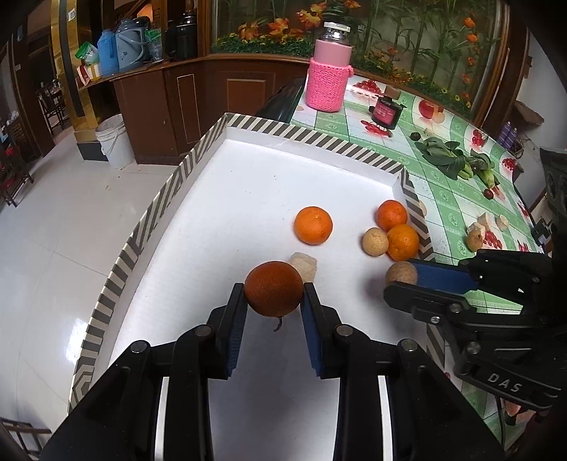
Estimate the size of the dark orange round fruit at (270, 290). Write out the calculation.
Real span ≈ 3.0 cm
Opposite edges: (248, 303), (299, 274)
Apparent span = √((299 − 248)² + (303 − 274)²) = 59 px
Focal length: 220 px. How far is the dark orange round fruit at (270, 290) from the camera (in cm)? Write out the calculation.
Depth = focal length × real span / apparent span = 220 × 3.0 / 59 = 11.2 cm
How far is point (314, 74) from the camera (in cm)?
31.9
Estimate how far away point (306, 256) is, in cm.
14.3
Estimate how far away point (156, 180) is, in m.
1.295
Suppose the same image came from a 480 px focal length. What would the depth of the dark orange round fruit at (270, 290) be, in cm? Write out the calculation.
Depth = focal length × real span / apparent span = 480 × 3.0 / 59 = 24.4 cm
